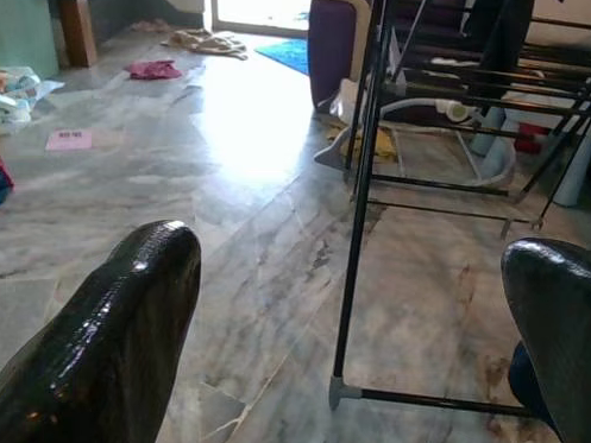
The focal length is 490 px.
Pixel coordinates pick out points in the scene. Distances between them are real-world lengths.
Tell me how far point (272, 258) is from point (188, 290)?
3.516 ft

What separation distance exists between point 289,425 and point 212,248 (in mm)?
487

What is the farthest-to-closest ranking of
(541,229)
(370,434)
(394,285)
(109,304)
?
(541,229) > (394,285) > (370,434) > (109,304)

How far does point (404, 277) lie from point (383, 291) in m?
0.079

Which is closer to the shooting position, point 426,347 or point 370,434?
point 370,434

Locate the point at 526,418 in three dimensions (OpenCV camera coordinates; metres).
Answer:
(0.428, 0.367, 0.861)

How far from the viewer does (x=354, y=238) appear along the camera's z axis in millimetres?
777

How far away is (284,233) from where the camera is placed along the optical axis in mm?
1238

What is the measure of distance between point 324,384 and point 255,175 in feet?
2.382

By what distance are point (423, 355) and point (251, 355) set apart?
0.346 m

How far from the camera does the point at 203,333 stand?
3.190 feet

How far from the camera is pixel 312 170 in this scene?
148.8cm

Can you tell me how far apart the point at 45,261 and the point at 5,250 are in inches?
4.23

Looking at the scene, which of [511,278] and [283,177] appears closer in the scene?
[511,278]

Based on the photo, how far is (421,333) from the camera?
1.005 m

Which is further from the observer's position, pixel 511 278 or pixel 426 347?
pixel 426 347

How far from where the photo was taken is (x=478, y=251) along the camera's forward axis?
4.047 feet

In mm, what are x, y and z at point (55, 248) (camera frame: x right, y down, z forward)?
(-554, 64, 1136)

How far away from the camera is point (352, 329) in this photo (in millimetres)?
1003

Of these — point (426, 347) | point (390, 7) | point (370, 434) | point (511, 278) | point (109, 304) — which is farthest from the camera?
point (426, 347)

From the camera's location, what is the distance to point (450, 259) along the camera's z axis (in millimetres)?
1200

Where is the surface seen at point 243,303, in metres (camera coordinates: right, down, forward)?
(-0.112, 0.178, 1.041)

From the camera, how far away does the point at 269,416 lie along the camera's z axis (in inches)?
33.12
